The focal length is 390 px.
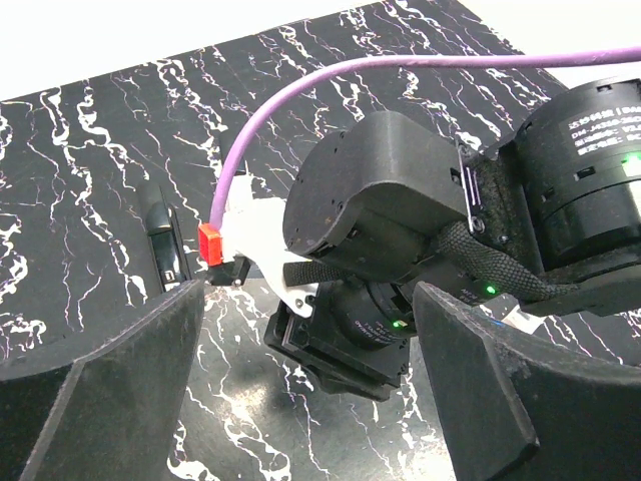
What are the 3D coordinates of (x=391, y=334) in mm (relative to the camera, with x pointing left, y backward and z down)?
(-46, -230, 53)

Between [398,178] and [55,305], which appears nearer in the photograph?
[398,178]

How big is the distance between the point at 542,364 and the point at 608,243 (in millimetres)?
87

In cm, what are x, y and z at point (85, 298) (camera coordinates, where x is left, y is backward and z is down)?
(23.6, -40.3, 5.6)

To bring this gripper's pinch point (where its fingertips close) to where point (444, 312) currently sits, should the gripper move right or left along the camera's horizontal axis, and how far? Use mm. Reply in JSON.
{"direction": "right", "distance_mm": 41}

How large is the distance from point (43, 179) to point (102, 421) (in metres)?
0.49

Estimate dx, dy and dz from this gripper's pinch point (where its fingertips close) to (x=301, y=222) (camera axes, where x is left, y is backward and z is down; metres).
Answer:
(0.003, -0.022, -0.027)

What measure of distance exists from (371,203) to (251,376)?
29.0 cm

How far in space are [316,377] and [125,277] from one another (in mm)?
244

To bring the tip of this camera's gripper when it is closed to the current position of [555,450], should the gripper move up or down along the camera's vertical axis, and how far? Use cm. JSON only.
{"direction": "down", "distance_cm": 1.7}

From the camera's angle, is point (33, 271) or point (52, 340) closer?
point (52, 340)

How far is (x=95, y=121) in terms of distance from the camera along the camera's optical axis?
0.52 m

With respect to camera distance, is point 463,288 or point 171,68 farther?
point 171,68

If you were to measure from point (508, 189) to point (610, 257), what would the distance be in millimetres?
55

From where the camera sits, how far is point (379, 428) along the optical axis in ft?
1.23

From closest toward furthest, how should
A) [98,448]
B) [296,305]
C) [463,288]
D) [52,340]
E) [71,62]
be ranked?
[98,448] → [463,288] → [296,305] → [52,340] → [71,62]

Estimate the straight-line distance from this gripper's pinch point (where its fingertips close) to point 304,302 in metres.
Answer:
0.10

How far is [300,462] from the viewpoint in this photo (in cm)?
35.3

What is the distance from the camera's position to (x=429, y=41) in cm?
70.0

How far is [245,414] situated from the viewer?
36.7 cm

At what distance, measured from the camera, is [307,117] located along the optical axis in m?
0.57

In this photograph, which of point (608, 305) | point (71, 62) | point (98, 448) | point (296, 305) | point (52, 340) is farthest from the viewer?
point (71, 62)

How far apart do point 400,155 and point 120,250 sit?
1.258 feet

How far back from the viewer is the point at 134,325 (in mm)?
96

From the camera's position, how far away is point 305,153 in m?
0.53

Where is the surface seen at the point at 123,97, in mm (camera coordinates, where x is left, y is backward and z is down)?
(267, -548, -206)

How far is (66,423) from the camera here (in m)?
0.07
